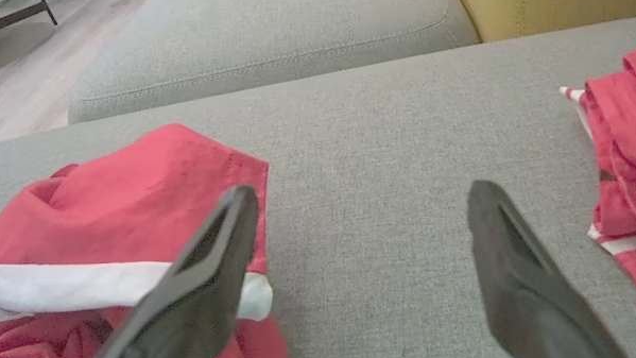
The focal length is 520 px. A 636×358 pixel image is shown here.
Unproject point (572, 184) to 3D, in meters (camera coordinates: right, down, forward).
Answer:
(0.140, 0.003, 0.278)

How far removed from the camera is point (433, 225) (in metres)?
0.28

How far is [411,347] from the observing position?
23.0 centimetres

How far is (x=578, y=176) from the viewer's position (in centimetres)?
28.2

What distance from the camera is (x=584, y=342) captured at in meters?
0.07

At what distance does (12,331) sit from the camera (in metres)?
0.23

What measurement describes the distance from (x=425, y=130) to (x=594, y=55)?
0.16 metres

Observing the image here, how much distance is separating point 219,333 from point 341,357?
0.16 metres

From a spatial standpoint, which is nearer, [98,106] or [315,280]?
[315,280]

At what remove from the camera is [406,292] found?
0.25 meters

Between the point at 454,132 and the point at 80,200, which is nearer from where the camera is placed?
the point at 80,200

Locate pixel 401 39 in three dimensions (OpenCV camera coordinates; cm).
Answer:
(10.3, -17.1, 63.0)

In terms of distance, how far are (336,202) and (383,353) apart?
0.10 meters

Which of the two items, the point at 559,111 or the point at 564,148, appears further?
the point at 559,111

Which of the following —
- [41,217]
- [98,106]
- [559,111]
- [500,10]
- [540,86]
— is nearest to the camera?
[41,217]

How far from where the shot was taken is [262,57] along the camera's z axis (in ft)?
2.15

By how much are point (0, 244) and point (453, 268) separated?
0.20 m

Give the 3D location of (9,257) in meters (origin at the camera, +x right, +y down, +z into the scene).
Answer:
(-0.130, 0.033, 0.229)

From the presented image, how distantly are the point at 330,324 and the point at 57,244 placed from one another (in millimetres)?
123

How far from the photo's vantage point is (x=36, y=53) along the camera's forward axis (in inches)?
87.21

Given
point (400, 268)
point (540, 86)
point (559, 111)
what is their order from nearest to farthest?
1. point (400, 268)
2. point (559, 111)
3. point (540, 86)

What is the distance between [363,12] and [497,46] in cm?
25.3

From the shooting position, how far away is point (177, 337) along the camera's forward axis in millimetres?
77
